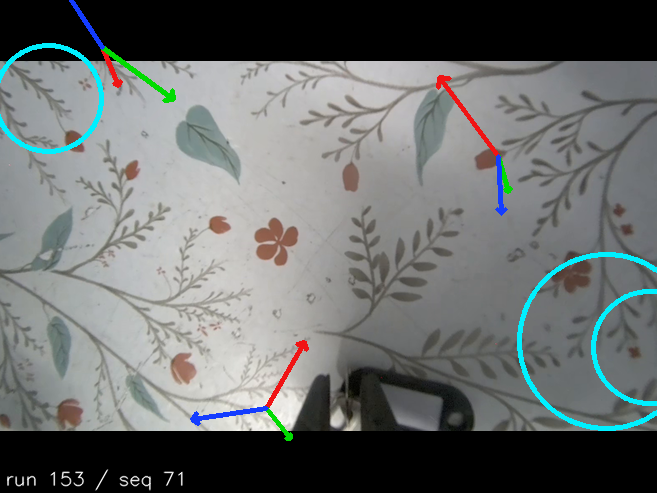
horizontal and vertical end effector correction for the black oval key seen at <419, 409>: Right 0.028 metres, down 0.013 metres
